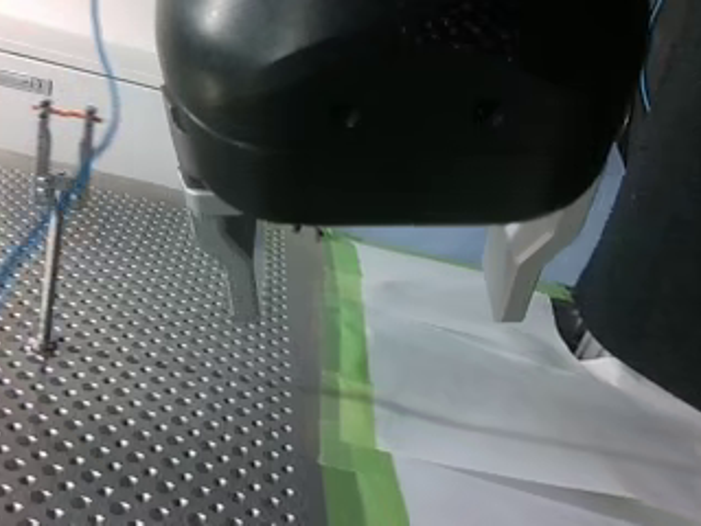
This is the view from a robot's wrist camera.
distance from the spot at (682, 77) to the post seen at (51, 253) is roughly 698 mm
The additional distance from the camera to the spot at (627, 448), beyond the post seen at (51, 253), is 146 mm.
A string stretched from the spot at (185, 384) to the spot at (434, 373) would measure 228 mm.
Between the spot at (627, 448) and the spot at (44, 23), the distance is 1316 mm.
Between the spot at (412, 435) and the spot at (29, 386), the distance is 260 mm.
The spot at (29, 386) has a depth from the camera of 406 mm.
